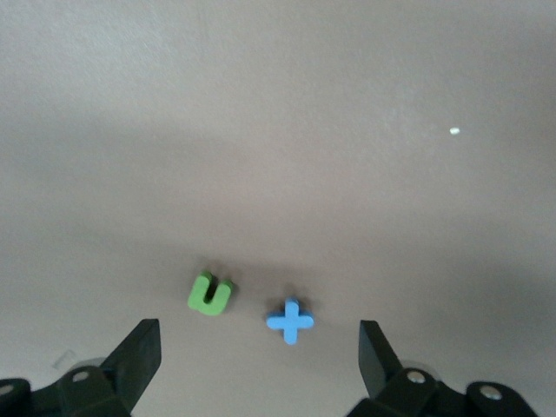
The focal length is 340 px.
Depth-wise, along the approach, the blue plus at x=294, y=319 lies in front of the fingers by 5.0 centimetres.
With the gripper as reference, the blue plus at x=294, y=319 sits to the right.
